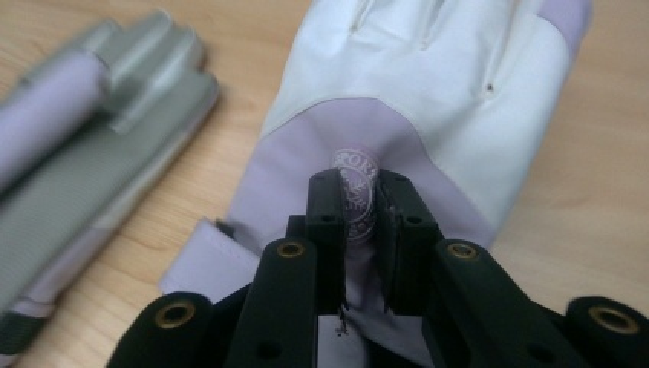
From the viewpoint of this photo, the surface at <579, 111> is 18.4 centimetres away.
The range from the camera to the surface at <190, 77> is 19.1 centimetres.
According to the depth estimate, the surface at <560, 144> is 17.5 centimetres from the camera.
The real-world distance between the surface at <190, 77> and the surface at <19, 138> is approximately 8.4 centimetres.
